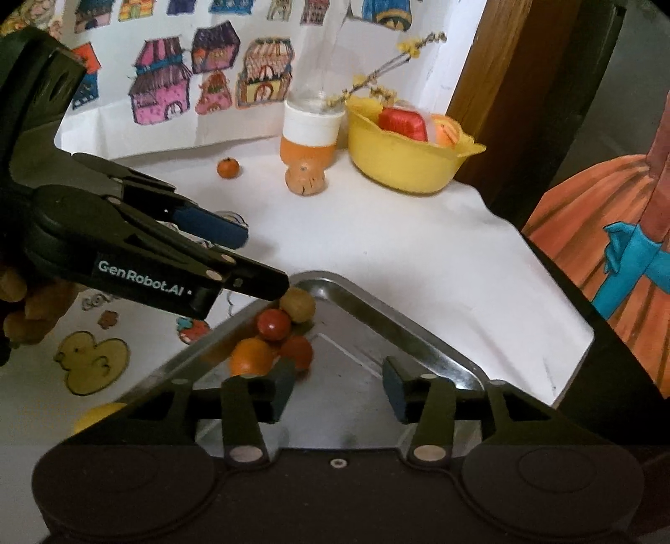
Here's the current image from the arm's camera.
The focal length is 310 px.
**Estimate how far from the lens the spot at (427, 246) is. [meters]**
0.363 m.

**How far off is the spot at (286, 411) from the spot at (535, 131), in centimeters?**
70.5 cm.

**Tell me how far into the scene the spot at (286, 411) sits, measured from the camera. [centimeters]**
19.6 cm.

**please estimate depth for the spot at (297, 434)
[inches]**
7.3 in.

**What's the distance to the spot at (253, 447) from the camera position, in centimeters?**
5.7 cm.

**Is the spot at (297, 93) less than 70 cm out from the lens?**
Yes.

